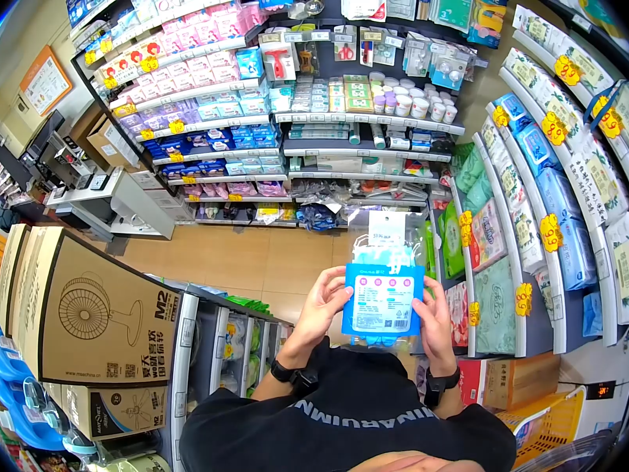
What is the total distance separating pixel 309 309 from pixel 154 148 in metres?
1.417

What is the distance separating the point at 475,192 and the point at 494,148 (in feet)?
0.812

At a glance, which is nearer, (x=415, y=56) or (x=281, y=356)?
(x=281, y=356)

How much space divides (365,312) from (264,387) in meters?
0.246

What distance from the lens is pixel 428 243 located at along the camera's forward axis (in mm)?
1436

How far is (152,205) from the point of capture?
164.4 cm

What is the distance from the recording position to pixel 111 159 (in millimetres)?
1226

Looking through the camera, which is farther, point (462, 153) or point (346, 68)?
point (462, 153)

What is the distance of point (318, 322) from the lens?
0.386 m

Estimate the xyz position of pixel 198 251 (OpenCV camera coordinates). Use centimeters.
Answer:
(-97.2, 13.3, 188.0)

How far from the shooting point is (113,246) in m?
1.939

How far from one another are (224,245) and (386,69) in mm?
1693

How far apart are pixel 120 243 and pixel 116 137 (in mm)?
1486

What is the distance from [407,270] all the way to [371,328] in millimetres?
121

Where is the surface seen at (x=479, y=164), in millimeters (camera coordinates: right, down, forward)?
(719, -308, 849)

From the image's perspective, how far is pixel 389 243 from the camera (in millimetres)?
435

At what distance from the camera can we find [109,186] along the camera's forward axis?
1.203 metres

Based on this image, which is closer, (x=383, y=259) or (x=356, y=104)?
(x=383, y=259)

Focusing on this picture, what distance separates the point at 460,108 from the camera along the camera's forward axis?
1067 mm

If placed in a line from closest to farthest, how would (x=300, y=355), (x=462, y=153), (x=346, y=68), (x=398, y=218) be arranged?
(x=300, y=355) → (x=398, y=218) → (x=346, y=68) → (x=462, y=153)

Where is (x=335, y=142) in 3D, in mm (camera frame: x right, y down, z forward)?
(108, -461, 1145)

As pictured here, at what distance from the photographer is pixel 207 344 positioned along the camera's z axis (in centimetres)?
55.7

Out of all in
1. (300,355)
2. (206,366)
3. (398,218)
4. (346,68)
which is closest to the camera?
(300,355)
